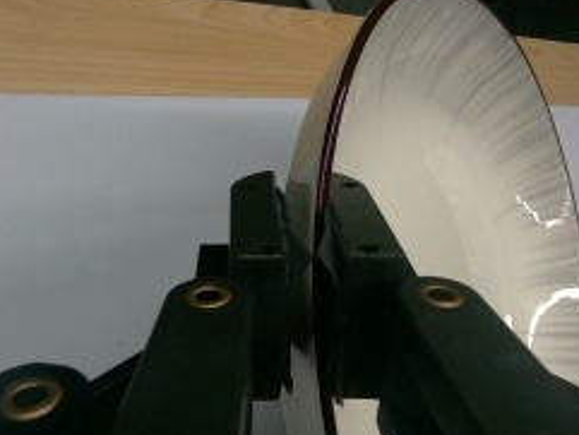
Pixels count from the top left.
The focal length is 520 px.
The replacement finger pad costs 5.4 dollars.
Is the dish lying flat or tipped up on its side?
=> Tipped up on its side
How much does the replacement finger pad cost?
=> The replacement finger pad costs 5.4 dollars.
Determine the distance from the bowl at pixel x=455, y=203 to the point at x=3, y=328.
=> About 153 mm, straight-line.
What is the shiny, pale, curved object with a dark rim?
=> It is a glossy bowl or plate.
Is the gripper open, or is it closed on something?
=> The gripper is closed on the rim of a dish.
